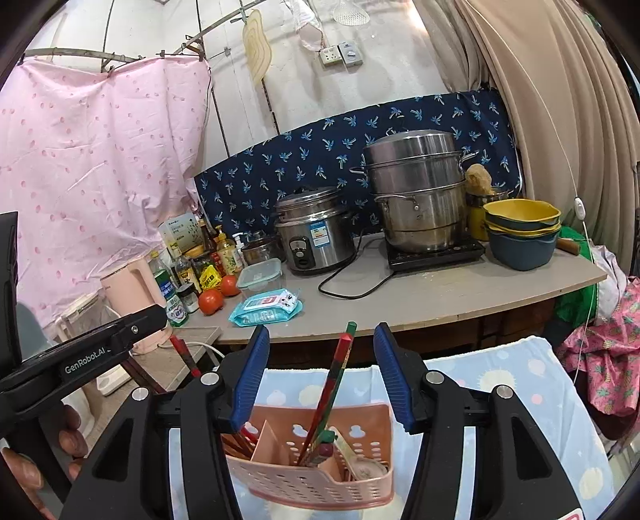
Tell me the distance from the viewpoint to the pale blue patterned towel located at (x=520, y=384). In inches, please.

10.0 inches

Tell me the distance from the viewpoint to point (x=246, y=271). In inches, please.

32.5 inches

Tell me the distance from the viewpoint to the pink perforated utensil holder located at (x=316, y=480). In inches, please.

5.8 inches

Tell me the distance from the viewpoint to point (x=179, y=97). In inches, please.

31.8 inches

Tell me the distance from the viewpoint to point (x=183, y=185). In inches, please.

38.1 inches

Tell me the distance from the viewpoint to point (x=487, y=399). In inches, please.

2.6 inches

